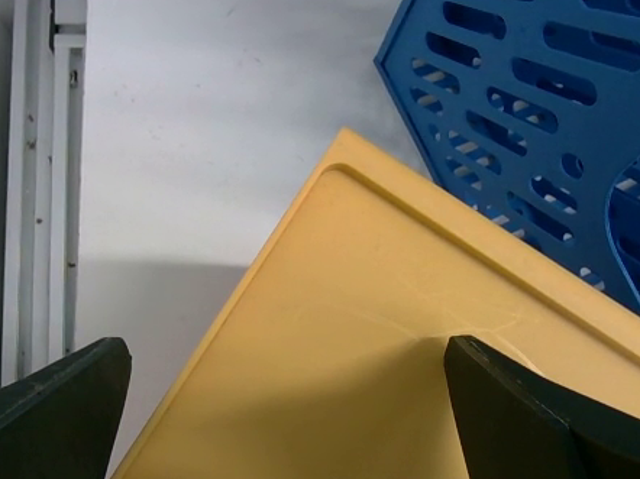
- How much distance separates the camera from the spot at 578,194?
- 0.274m
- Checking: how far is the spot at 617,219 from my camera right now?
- 0.323m
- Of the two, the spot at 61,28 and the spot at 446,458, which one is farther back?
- the spot at 61,28
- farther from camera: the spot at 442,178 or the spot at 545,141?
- the spot at 442,178
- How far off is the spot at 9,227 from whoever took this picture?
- 0.394m
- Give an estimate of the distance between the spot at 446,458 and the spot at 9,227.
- 0.363m
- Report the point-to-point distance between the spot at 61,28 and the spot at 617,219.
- 0.387m
